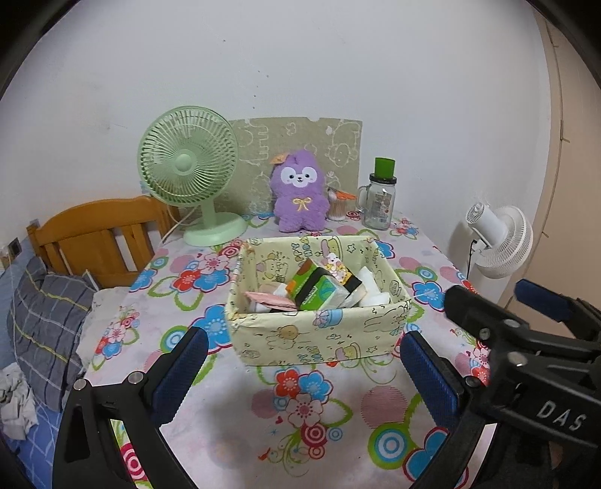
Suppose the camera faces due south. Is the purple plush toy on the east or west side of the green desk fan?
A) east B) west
B

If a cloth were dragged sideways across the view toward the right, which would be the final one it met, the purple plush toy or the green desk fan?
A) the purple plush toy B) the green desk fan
A

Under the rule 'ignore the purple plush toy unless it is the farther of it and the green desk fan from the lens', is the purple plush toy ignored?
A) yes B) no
B

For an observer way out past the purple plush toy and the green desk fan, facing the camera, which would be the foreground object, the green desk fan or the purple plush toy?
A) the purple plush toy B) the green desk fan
A

